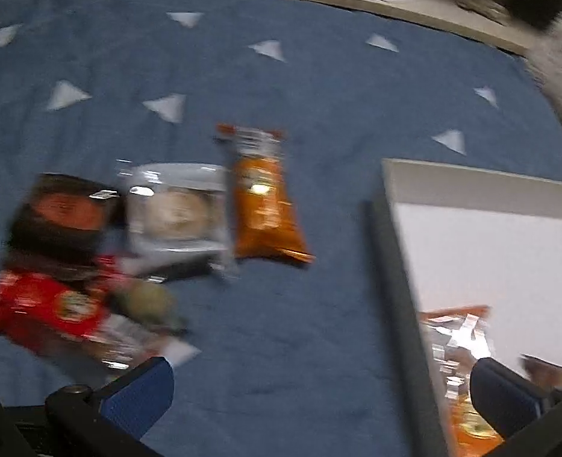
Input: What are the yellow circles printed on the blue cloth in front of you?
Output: The shapes on the blue cloth are white triangles, not yellow circles.
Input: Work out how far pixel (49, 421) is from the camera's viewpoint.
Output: 85mm
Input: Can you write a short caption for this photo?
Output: Several small packaged snacks lie on a blue cloth with white triangles, beside a white box holding more packets.
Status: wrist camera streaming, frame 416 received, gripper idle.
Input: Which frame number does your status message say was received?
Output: Frame 416
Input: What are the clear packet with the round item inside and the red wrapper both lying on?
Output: A blue cloth
